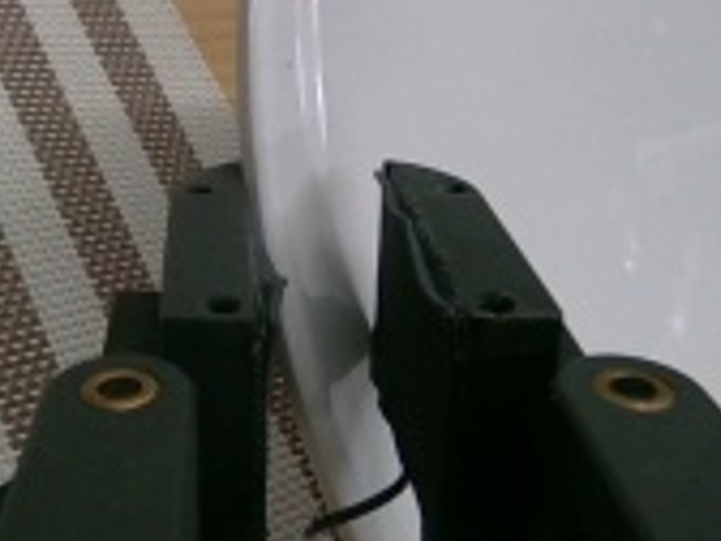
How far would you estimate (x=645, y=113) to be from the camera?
0.621 feet

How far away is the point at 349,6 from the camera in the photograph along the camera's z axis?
13.7 cm

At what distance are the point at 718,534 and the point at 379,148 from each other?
8.6 cm

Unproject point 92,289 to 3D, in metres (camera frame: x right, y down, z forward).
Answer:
(-0.044, 0.003, 0.148)

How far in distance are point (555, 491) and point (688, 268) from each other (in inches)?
5.01

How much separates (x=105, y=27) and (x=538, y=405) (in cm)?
13.6

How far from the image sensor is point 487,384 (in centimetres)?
7.6

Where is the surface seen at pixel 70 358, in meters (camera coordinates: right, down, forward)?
(-0.045, 0.014, 0.140)

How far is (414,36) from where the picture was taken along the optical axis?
5.98 inches

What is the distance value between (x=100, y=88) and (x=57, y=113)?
0.012 m

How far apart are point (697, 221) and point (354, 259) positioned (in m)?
0.108

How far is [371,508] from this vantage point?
0.096 m

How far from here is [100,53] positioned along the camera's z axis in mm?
176

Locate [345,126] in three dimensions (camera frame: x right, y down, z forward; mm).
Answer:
(-2, -19, 125)

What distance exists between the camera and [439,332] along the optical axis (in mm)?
78

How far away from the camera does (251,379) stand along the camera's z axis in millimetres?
78

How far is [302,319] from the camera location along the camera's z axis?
3.80 inches

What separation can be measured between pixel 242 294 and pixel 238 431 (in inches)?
0.45
